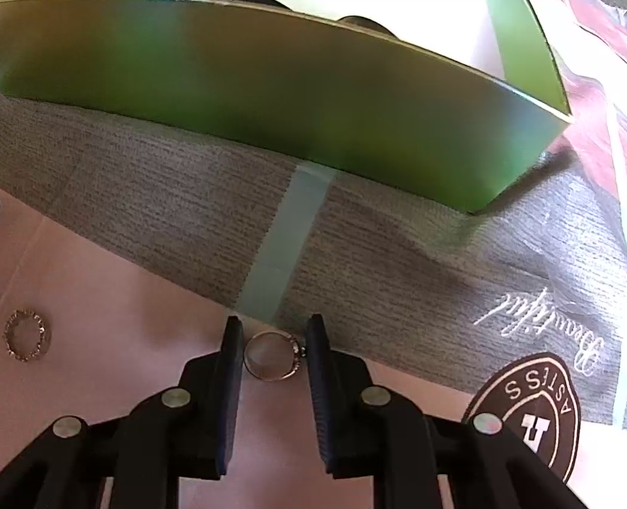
[request] Give an estimate of the distance between the spot at (224, 180) and the spot at (147, 6).
A: 5 cm
B: 8 cm
C: 11 cm
[reply] B: 8 cm
[request] Pick the nearer of the spot at (70, 6) and the spot at (559, 233).
A: the spot at (70, 6)
B: the spot at (559, 233)
[reply] A: the spot at (70, 6)
[request] If I'm looking through this camera, how far away is the spot at (224, 180)?
A: 15 cm
B: 43 cm
C: 25 cm
[reply] A: 15 cm
[request] If you measured from the camera, would the spot at (147, 6) or the spot at (364, 168) be closer?
A: the spot at (364, 168)
B: the spot at (147, 6)
[reply] B: the spot at (147, 6)
[request] Quick one: depth of the spot at (87, 353)?
A: 36 cm
B: 12 cm
C: 21 cm
D: 63 cm
[reply] B: 12 cm
[request] Work out how far the spot at (578, 252) is from the camera's viewpoint.
A: 16 cm
B: 31 cm
[reply] A: 16 cm
[request] what's the real distance the spot at (70, 6) to the spot at (364, 168)
A: 3 cm
B: 14 cm
C: 7 cm
[reply] B: 14 cm
